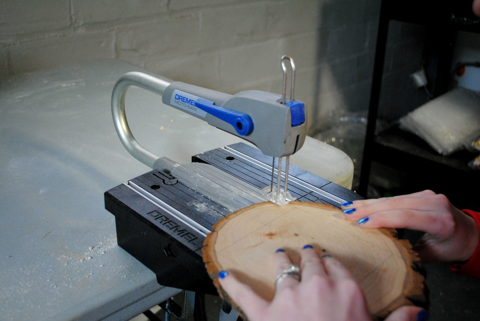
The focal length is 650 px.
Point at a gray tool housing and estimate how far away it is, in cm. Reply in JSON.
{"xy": [259, 112], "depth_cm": 66.8}
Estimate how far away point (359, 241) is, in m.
0.68
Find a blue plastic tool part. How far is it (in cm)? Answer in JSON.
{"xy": [227, 116], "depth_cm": 69.7}
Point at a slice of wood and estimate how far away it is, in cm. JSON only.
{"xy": [327, 236], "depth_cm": 68.2}
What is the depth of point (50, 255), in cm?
73.1
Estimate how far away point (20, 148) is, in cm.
96.7
